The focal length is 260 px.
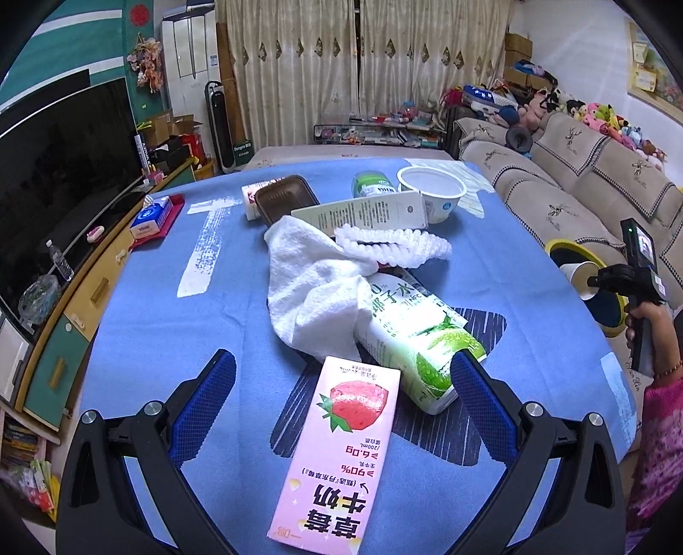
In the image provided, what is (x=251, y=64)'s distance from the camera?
6.210ft

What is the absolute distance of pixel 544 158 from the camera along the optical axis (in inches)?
55.60

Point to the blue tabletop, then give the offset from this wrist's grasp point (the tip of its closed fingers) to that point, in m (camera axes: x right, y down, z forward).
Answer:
(150,320), offset (-0.204, 0.008, 0.097)

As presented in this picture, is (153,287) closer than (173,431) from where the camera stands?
No

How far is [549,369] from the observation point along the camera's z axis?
18.3cm

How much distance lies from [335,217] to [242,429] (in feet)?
0.616

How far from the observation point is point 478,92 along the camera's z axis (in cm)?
159.5

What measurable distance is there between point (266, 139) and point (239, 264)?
109.84 inches

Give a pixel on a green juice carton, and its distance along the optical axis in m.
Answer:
(418, 342), 0.153 m

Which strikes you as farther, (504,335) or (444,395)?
(504,335)

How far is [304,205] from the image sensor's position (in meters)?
0.302

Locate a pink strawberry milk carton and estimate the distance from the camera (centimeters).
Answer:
(342, 448), 12.4 centimeters

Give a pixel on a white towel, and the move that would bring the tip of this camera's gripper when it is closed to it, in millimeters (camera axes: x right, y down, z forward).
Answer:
(316, 290), offset (-15, -28, 47)

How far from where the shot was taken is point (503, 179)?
129.8 centimetres

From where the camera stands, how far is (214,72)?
1644mm

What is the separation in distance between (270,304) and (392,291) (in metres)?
0.092

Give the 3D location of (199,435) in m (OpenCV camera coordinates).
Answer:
(-0.048, 0.053, 0.069)

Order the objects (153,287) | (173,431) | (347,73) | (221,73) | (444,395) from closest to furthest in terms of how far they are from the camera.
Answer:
(173,431)
(444,395)
(153,287)
(221,73)
(347,73)

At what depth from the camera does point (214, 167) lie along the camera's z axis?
2.139 meters

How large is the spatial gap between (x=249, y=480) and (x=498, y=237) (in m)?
0.399

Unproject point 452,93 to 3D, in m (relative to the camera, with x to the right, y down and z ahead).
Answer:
(1.148, -1.903, 1.963)
